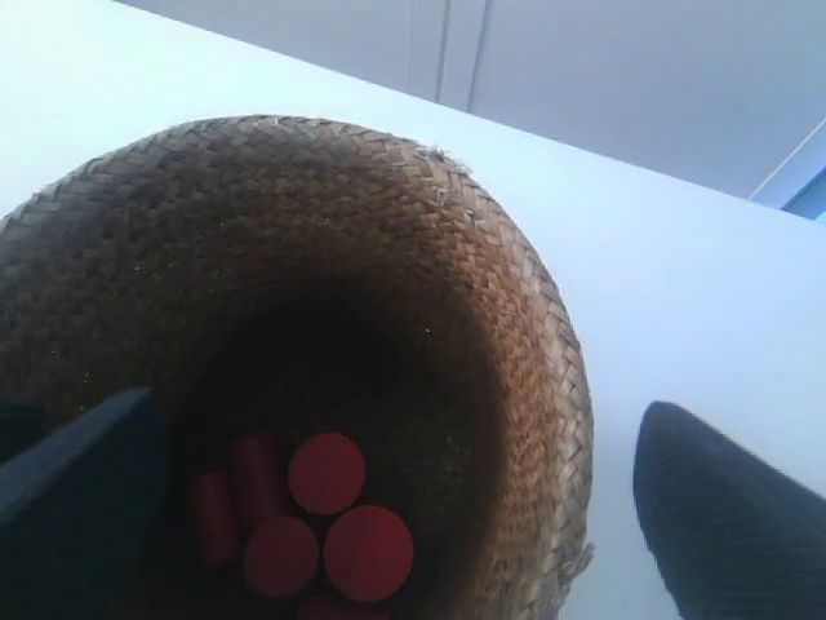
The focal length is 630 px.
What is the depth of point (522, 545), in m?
0.234
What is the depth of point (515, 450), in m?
0.288
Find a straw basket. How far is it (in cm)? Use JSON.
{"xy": [300, 277], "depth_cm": 39.3}
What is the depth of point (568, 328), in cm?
24.2
